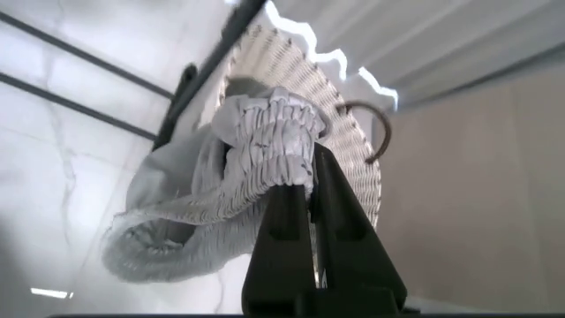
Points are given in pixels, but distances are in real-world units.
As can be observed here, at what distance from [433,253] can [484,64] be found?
839 millimetres

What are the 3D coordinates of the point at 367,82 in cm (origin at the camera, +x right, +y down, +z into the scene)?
(45.1, -38.9, 146.9)

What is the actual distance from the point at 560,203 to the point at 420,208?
1.312 feet

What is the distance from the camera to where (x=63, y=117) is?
707mm

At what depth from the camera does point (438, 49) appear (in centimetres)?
119.5

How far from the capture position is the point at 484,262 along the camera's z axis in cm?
85.3

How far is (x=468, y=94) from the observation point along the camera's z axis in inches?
43.47

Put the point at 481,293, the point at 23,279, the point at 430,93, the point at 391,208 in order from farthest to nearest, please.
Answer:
the point at 430,93 → the point at 391,208 → the point at 481,293 → the point at 23,279

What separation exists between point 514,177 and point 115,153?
1.184m

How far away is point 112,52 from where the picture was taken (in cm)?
80.6

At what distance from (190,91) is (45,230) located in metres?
0.462

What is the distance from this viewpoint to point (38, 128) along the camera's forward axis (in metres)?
0.676

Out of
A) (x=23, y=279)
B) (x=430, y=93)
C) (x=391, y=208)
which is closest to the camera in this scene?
(x=23, y=279)

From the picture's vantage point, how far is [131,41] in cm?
84.4

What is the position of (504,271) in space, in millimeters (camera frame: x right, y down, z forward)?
(647, 328, 806)

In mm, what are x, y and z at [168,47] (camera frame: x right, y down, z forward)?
(-358, -353, 906)

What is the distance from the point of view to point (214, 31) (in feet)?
3.341

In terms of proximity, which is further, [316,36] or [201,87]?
[316,36]

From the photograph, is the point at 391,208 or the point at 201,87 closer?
the point at 201,87

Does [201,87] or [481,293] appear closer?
[201,87]

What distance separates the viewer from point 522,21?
3.302 ft

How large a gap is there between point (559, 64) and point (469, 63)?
0.353 metres

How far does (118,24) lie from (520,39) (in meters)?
1.410
